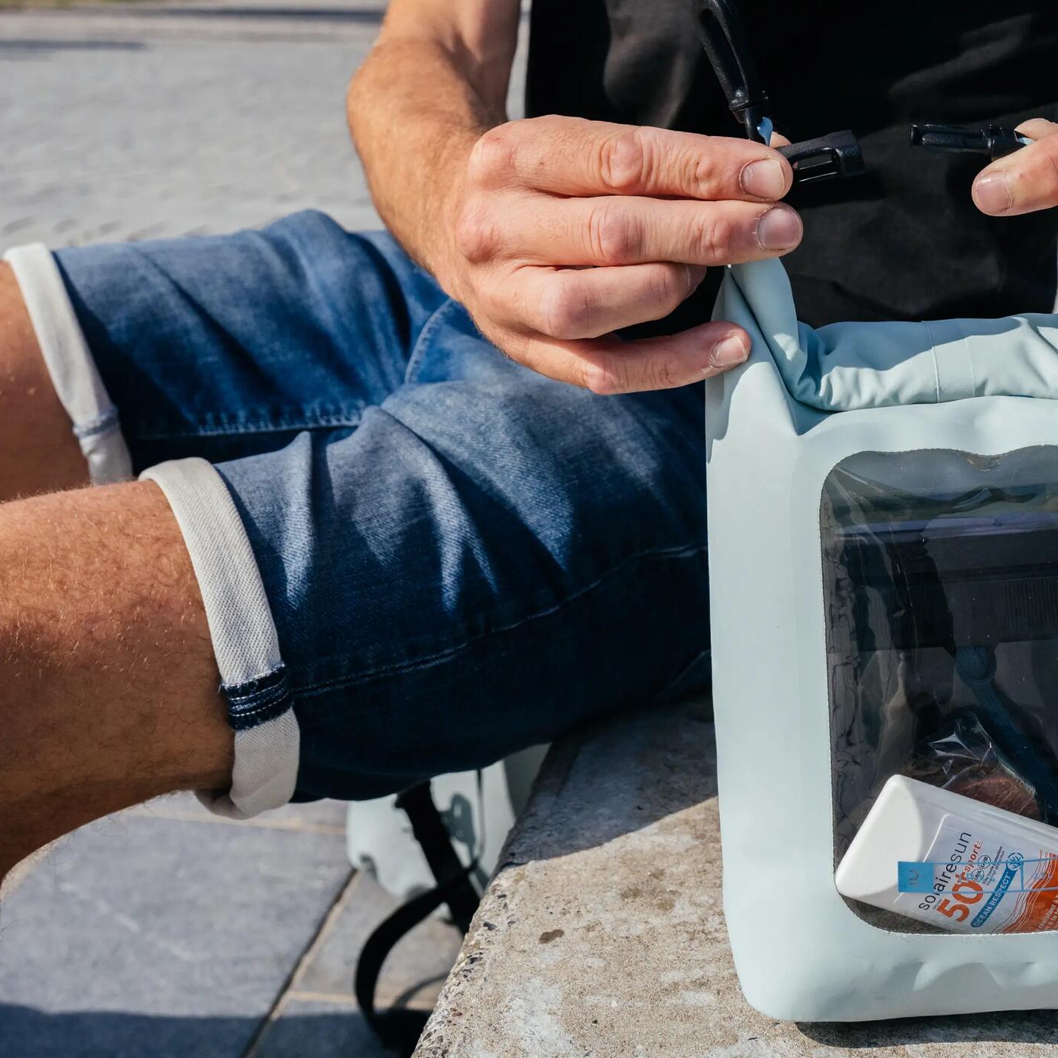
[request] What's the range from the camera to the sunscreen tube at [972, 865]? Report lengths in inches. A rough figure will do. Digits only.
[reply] 24
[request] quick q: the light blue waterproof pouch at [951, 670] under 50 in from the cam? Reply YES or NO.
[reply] YES
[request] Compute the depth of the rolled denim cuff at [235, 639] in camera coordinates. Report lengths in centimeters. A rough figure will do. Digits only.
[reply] 67
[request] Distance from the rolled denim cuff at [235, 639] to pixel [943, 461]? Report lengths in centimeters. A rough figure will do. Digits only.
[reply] 26
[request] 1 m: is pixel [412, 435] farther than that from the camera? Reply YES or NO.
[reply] NO
